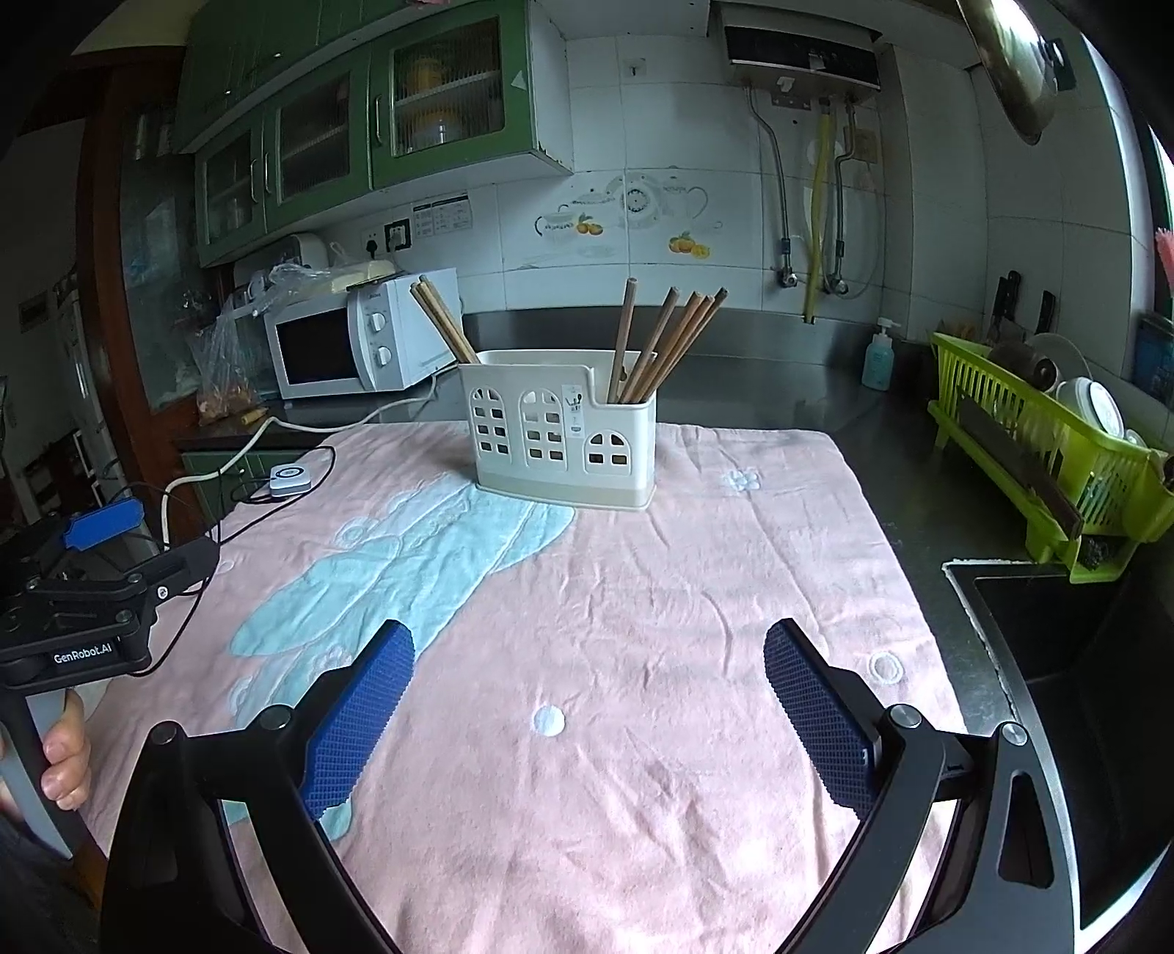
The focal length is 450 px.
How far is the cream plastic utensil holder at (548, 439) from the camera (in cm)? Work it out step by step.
Physical span ≈ 15.9 cm
Edges: (556, 503), (558, 350)
Apparent span = √((558 - 556)² + (503 - 350)²) = 153 px
Distance = focal length × physical span / apparent span = 450 × 15.9 / 153 = 46.8 cm
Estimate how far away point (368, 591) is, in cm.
35.8
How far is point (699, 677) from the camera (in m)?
0.266
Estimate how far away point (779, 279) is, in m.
0.945
